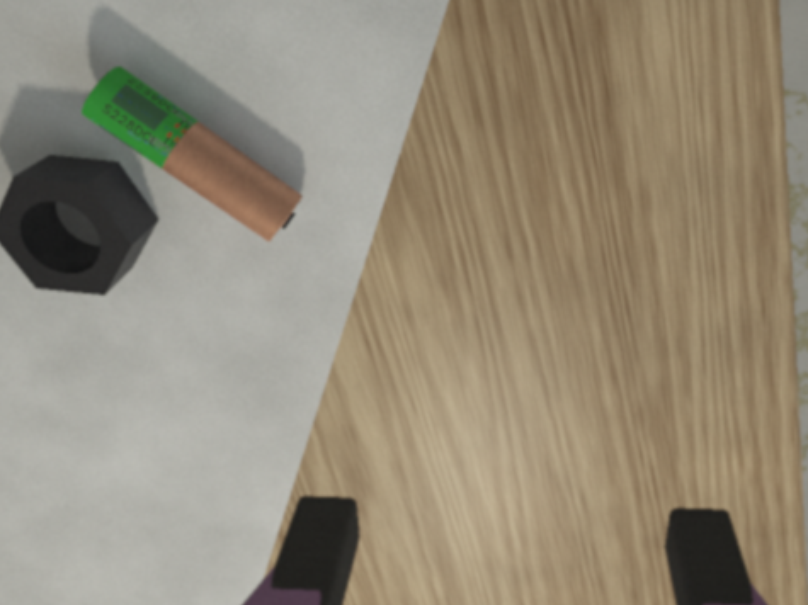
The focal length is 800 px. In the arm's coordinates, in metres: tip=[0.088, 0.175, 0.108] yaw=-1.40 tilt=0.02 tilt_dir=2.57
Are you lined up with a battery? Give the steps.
Battery: at (191, 153)
Going straight down, the gripper lands at: (526, 176)
Offset right in the image ~ -0.099 m
Offset up in the image ~ 0.010 m
Image right, in the arm's axes = (cos(yaw), sin(yaw)) = (cos(-1.40), sin(-1.40)) = (0.170, -0.985)
Image up, in the arm's axes = (-sin(yaw), cos(yaw)) = (0.985, 0.170)
Move = offset right * image right + offset up * image up = -0.099 * (0.170, -0.985) + 0.010 * (0.985, 0.170) = (-0.007, 0.099) m
New position = tip + move = (0.088, 0.175) + (-0.007, 0.099) = (0.081, 0.274) m
Length of the move = sqrt((-0.007)**2 + 0.099**2) = 0.099 m
Lined up (within 0.02 m)? 0.099 >= 0.02, so no
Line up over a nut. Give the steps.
Nut: at (55, 243)
Going straight down, the gripper lands at: (526, 176)
Offset right in the image ~ -0.153 m
Offset up in the image ~ -0.025 m
Image right, in the arm's axes = (cos(yaw), sin(yaw)) = (cos(-1.40), sin(-1.40)) = (0.170, -0.985)
Image up, in the arm's axes = (-sin(yaw), cos(yaw)) = (0.985, 0.170)
Move = offset right * image right + offset up * image up = -0.153 * (0.170, -0.985) + (-0.025) * (0.985, 0.170) = (-0.051, 0.146) m
New position = tip + move = (0.088, 0.175) + (-0.051, 0.146) = (0.037, 0.321) m
Length of the move = sqrt((-0.051)**2 + 0.146**2) = 0.155 m
Lined up before the move (within 0.02 m)? 0.155 >= 0.02, so no
